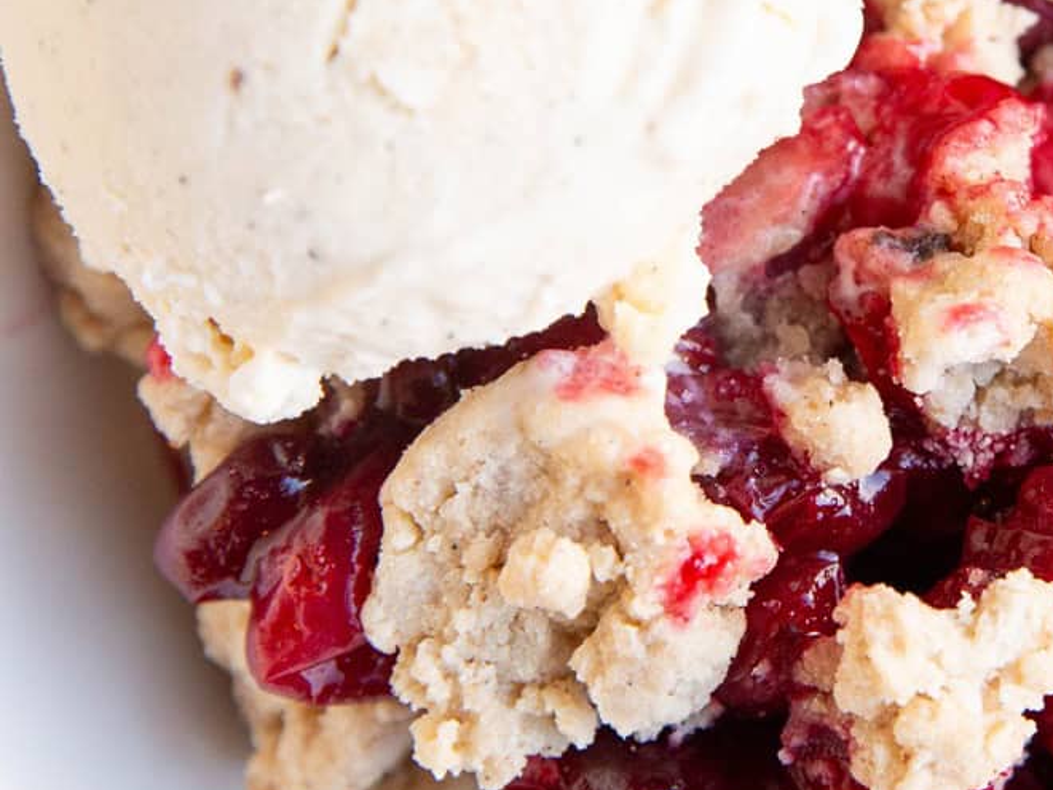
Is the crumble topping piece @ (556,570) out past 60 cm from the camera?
No
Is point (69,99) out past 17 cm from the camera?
Yes
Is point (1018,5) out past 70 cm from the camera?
No
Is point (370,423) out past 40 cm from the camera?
No
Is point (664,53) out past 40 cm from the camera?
No
